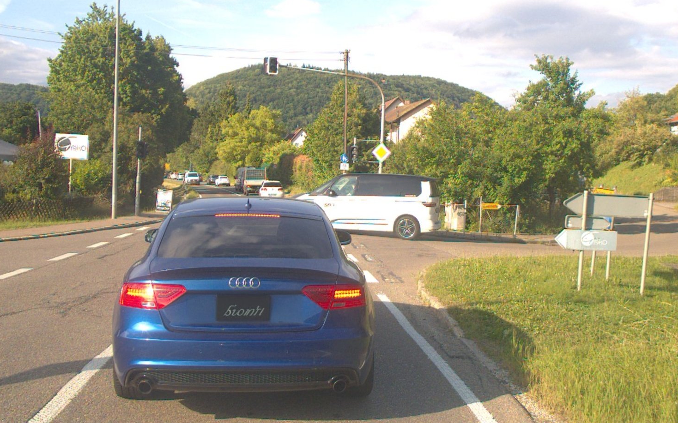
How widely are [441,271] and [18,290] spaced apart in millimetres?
6517

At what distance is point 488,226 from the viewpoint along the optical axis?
27.8 m

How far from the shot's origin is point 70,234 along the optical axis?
22158 millimetres

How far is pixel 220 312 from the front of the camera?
453 cm

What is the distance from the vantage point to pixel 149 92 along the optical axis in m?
67.8

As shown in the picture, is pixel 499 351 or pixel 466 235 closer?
pixel 499 351

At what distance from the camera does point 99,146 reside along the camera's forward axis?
46523 millimetres

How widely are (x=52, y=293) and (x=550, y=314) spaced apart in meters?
6.69

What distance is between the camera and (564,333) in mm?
7800

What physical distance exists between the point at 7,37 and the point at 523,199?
103 ft

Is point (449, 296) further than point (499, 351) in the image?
Yes

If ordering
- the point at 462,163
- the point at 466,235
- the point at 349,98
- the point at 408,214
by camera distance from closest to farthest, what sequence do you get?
the point at 408,214 → the point at 466,235 → the point at 462,163 → the point at 349,98

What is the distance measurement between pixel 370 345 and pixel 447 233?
69.3 feet

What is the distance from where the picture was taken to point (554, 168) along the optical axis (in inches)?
1069

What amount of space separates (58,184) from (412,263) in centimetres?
1825

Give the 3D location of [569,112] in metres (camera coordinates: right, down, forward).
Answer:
(8.79, -3.62, 28.66)

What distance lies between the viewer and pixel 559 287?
11.1 meters

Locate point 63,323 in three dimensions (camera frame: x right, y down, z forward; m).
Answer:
(-3.04, 1.18, 8.17)

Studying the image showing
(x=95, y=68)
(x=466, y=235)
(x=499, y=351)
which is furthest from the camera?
(x=95, y=68)

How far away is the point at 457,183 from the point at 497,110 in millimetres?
3355

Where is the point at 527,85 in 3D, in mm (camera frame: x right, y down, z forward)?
(7432, -4750, 29484)

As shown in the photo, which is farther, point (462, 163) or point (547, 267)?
point (462, 163)

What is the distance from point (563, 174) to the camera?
94.6 feet
